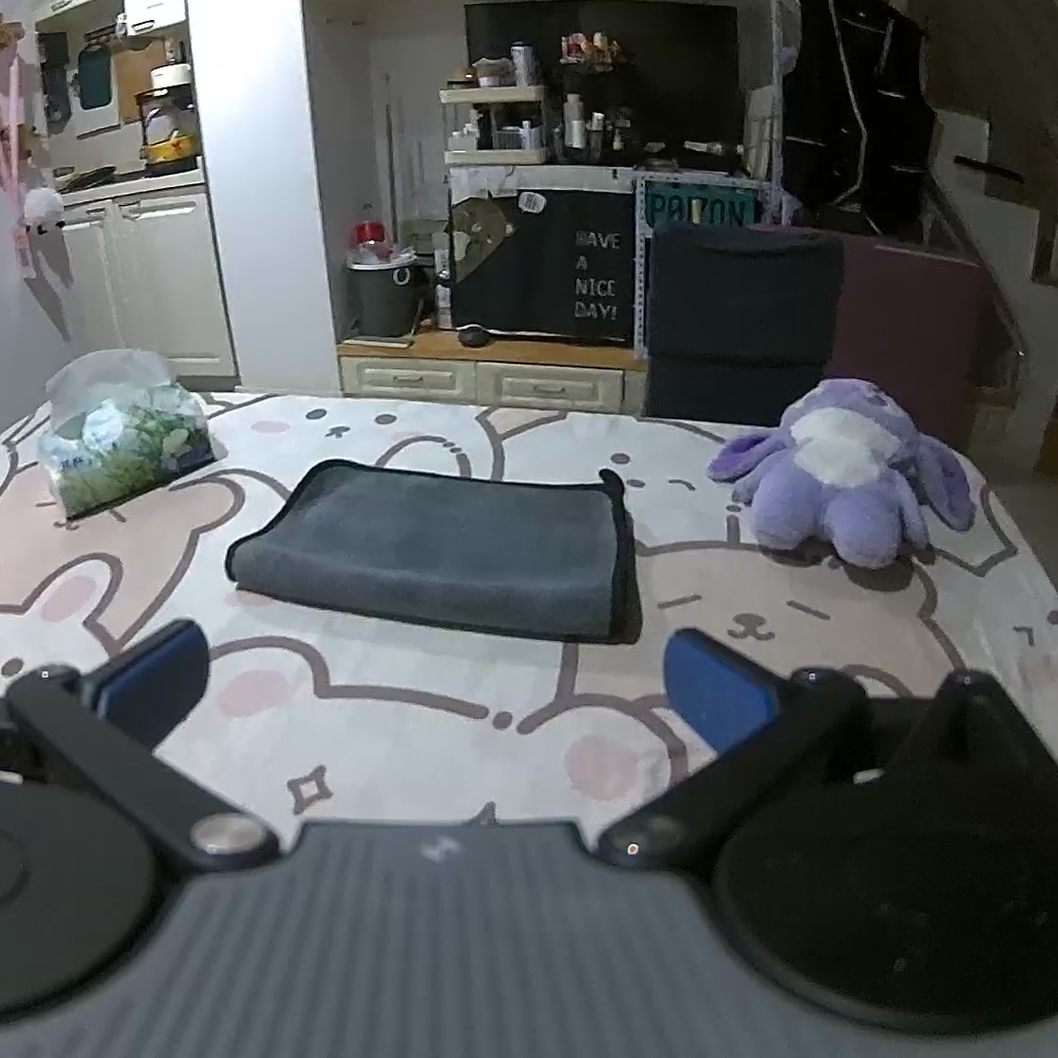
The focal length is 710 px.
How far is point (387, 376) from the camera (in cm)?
247.3
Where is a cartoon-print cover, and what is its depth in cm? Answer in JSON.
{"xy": [325, 712], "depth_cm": 42.9}
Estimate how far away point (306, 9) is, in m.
1.897
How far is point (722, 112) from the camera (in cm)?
207.5
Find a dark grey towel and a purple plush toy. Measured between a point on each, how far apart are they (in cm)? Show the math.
Dark grey towel: at (399, 545), depth ~ 56.0 cm
Purple plush toy: at (842, 468), depth ~ 50.9 cm
Gap in the image plane ~ 36.5 cm
Depth gap = 56.0 - 50.9 = 5.1 cm
Straight-line distance = sqrt(gap in the image plane**2 + depth gap**2) = sqrt(36.5**2 + 5.1**2) = 36.9 cm
